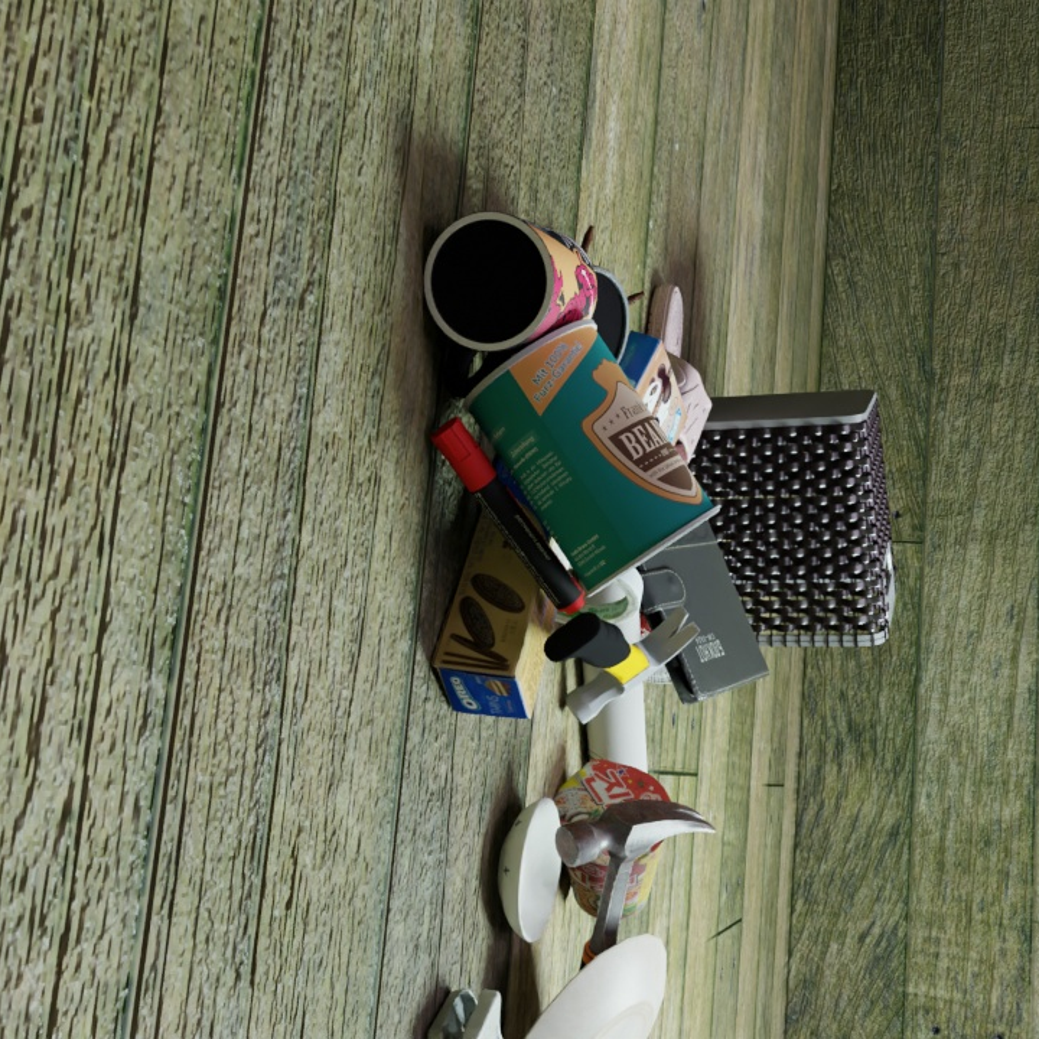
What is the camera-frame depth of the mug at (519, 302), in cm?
83.1
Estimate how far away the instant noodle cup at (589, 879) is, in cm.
111.8
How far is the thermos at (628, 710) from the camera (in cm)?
116.5
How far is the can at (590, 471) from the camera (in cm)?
83.5
